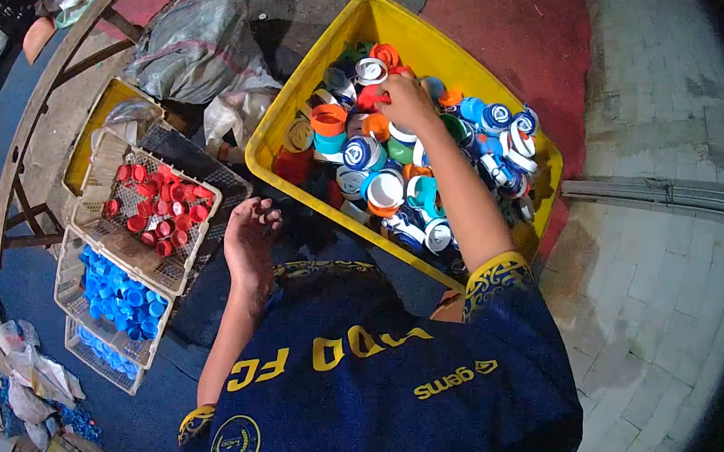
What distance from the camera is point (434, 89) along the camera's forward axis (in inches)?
22.44

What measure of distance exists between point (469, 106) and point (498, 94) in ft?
0.25

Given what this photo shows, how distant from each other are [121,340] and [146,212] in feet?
1.78

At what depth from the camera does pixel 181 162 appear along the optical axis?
76.0cm

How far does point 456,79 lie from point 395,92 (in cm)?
22.5

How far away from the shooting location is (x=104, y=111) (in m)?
0.81

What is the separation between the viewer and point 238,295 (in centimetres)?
35.0

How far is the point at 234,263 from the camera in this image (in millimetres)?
347

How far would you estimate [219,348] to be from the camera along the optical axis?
34.7 cm

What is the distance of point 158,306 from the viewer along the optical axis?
0.76 m

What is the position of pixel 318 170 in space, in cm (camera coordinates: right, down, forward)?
(-8.9, -11.3, 56.4)

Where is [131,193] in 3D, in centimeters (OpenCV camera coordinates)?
(-77.5, -10.4, 71.0)

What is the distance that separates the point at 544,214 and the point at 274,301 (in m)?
0.60

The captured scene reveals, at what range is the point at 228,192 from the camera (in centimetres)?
83.5

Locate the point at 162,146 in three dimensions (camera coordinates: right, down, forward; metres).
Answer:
(-0.654, -0.263, 0.730)

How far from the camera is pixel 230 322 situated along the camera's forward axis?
350 millimetres

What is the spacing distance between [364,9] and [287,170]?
0.38 meters
